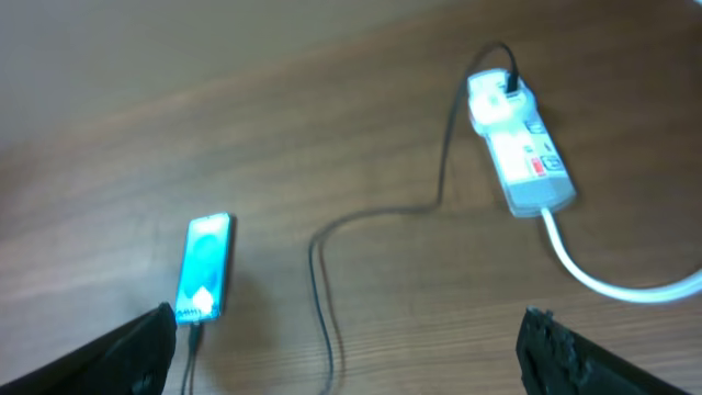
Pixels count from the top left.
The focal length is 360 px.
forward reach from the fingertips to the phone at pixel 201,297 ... 0.282 m
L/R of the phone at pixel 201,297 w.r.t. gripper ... Left
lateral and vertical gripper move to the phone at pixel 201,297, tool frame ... Left 0.187 m, then down 0.232 m
